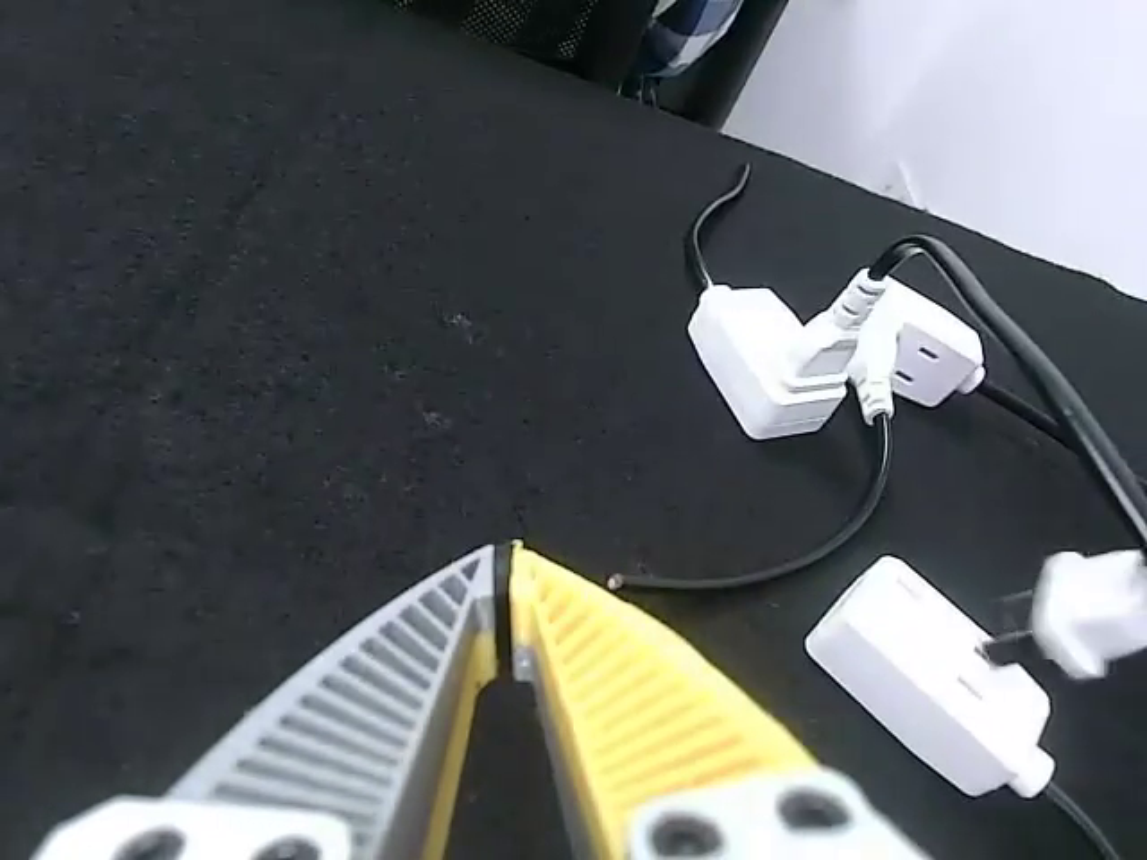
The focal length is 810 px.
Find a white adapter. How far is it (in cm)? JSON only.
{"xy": [893, 640], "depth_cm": 18.5}
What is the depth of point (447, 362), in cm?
22.1
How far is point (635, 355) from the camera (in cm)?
25.1
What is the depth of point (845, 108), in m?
1.631
